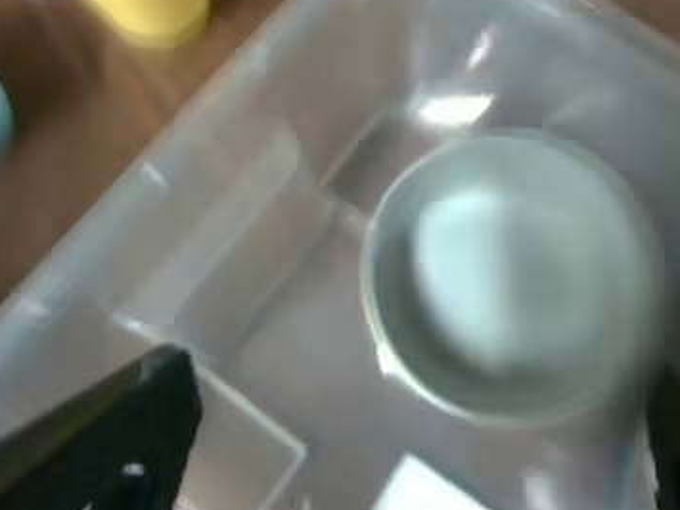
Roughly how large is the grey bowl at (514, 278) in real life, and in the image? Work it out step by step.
Actual size ≈ 12.9 cm
Opposite edges: (364, 278), (661, 278)
Size in the image = 661 − 364 = 297 px
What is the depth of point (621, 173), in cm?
26.7
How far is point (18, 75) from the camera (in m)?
0.34
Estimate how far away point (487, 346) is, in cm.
29.7
